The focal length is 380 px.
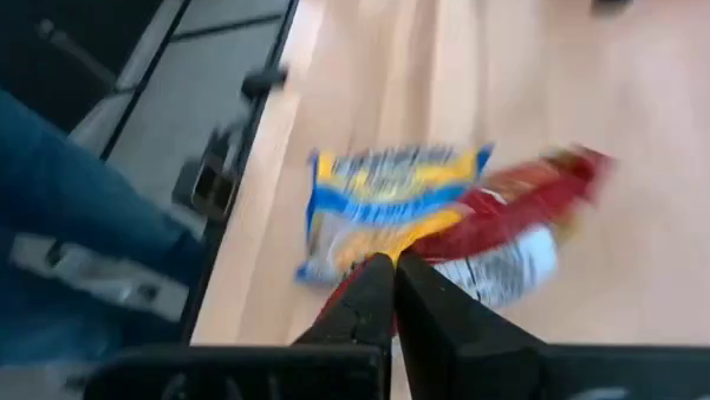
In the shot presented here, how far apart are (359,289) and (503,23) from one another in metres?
0.365

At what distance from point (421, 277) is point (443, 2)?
15.67 inches

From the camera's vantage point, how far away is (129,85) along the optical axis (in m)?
2.342

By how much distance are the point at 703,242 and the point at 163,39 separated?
2.877 meters

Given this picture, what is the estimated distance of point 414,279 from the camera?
0.084 metres

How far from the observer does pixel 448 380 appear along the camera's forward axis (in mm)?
60

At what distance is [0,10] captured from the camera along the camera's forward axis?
190.3 cm

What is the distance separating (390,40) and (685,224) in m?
0.301

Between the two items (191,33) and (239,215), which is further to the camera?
(191,33)

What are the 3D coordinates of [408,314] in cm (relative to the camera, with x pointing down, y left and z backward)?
(2.5, -1.1, -8.3)

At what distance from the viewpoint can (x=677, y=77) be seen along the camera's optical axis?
0.914 feet

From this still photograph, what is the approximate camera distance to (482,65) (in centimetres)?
34.7

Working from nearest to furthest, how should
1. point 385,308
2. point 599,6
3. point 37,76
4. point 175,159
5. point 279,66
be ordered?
point 385,308 < point 599,6 < point 279,66 < point 175,159 < point 37,76

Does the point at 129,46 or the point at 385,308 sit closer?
the point at 385,308

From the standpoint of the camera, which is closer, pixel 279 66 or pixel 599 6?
pixel 599 6

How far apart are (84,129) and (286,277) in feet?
8.170

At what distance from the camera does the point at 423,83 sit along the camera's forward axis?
36.3 centimetres

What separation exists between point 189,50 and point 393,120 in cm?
231.3

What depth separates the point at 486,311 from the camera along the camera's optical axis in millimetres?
69

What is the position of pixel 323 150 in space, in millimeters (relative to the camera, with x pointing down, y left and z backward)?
(-47, 31, -369)

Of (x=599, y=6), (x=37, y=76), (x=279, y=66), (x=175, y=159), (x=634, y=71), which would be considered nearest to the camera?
(x=634, y=71)

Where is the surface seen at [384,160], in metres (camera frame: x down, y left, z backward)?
(-0.031, -0.023, -0.302)

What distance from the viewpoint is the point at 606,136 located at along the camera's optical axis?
278 mm
